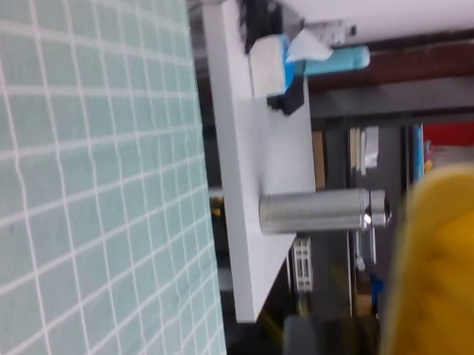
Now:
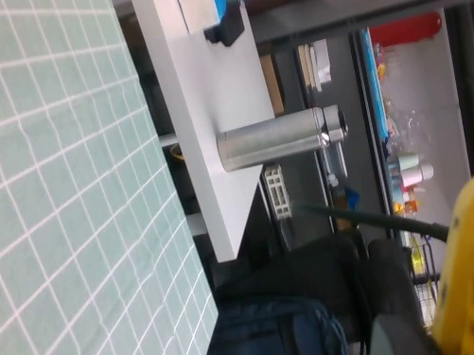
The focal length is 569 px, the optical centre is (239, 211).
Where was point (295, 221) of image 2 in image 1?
[314, 297]
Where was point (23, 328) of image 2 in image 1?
[47, 346]
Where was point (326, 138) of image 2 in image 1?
[368, 221]
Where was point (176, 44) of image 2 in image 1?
[240, 104]
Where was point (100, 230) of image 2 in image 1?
[138, 265]
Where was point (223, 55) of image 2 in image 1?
[280, 123]
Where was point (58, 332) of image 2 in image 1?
out of view
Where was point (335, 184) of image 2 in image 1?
[362, 268]
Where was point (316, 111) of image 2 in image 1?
[363, 192]
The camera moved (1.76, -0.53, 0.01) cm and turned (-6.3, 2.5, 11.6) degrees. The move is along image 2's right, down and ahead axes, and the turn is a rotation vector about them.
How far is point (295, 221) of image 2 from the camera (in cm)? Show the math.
Match in image 1: (314, 297)
Lens distortion: small
Without the rotation = (314, 297) rotated by (6.3, -2.5, -11.6) degrees = (298, 220)
Shift in x = 298 − 295 = 3 px, too small to triangulate
Estimated depth ≈ 277.0 cm
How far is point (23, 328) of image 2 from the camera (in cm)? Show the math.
Match in image 1: (47, 346)
Lens distortion: small
Without the rotation = (47, 346) rotated by (6.3, -2.5, -11.6) degrees = (49, 321)
Shift in x = 49 − 23 = 26 px
Pixels from centre = 49 − 239 = -190 px
Depth = (focal length × move right − pixels from centre × move ahead) / shift = (569 × 1.76 − (-190) × 0.01) / 26 = (1001.44 − (-1.9)) / 26 = 1003.34 / 26 = 38.6 cm
